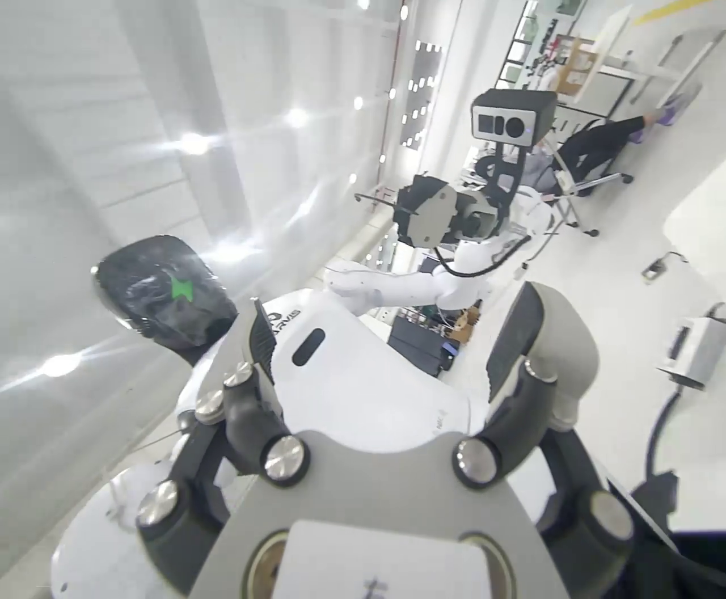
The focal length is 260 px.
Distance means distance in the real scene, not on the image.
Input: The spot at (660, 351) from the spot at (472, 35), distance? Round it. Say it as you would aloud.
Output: seven hundred fifty-one centimetres
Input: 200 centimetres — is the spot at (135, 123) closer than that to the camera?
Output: no
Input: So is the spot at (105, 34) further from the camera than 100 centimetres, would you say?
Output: yes
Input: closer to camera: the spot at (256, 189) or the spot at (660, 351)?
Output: the spot at (660, 351)
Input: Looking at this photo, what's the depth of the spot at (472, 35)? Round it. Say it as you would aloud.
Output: five hundred seventy-five centimetres
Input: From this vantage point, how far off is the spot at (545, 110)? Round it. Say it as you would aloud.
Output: twenty-one centimetres
